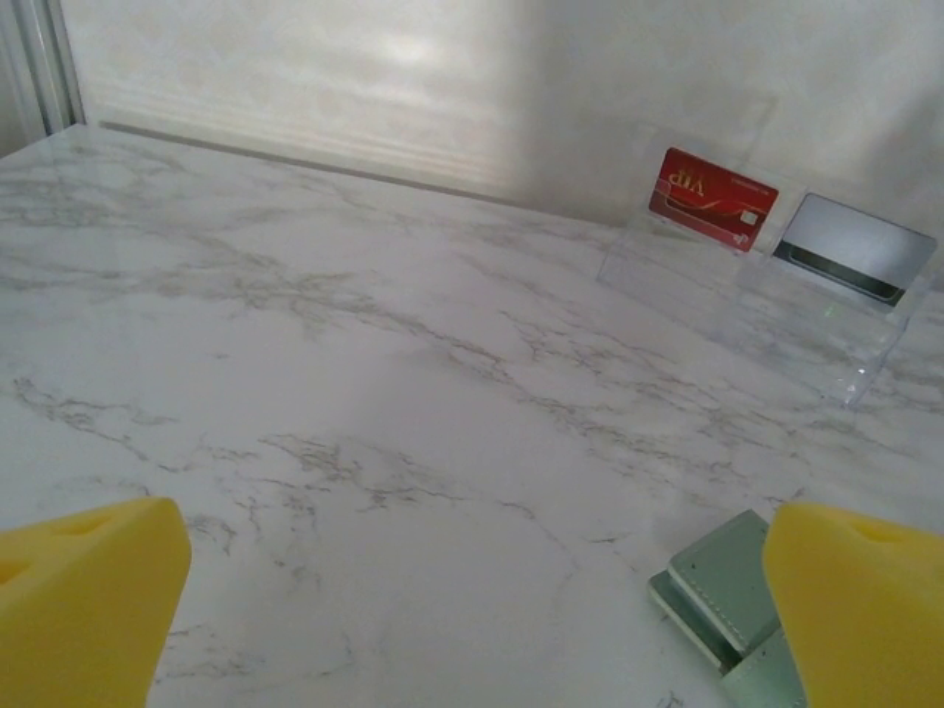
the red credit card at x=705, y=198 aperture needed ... 2 inches
